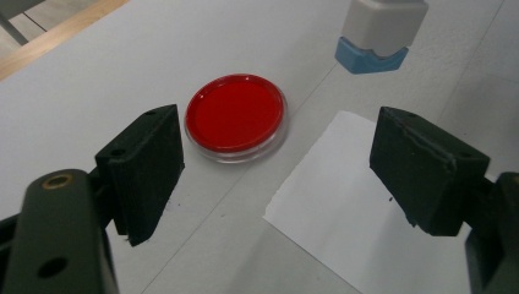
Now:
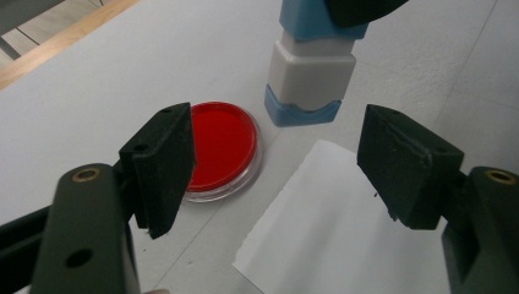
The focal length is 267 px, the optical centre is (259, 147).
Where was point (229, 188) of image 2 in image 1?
[258, 150]
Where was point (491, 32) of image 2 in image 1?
[505, 16]
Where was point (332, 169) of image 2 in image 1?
[353, 136]
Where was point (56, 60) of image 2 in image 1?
[82, 36]
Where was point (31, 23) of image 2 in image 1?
[38, 9]
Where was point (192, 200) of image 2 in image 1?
[220, 161]
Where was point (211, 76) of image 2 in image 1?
[234, 53]
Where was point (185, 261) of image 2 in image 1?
[218, 214]
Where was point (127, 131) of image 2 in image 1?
[156, 101]
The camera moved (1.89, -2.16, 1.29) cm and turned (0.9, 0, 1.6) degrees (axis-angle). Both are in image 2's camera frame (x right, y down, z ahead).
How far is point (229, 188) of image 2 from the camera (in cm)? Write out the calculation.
Match in image 1: (258, 150)
Lens distortion: small
Corrected for the turn = (258, 150) rotated by (-0.9, 0, -1.6) degrees = (258, 154)
Disparity in y = 154 − 188 = -34 px
Pixels from centre = 154 − 147 = 7 px
Depth = (focal length × move down − pixels from centre × move ahead) ÷ disparity = (267 × (-2.16) − 7 × 1.29) ÷ (-34) = (-576.72 − 9.03) ÷ (-34) = -585.75 ÷ (-34) = 17.2 cm
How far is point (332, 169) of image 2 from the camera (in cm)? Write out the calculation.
Match in image 1: (353, 136)
Lens distortion: small
Corrected for the turn = (353, 136) rotated by (-0.9, 0, -1.6) degrees = (353, 138)
Disparity in y = 138 − 169 = -31 px
Pixels from centre = 138 − 147 = -9 px
Depth = (focal length × move down − pixels from centre × move ahead) ÷ disparity = (267 × (-2.16) − (-9) × 1.29) ÷ (-31) = (-576.72 − (-11.61)) ÷ (-31) = -565.11 ÷ (-31) = 18.2 cm
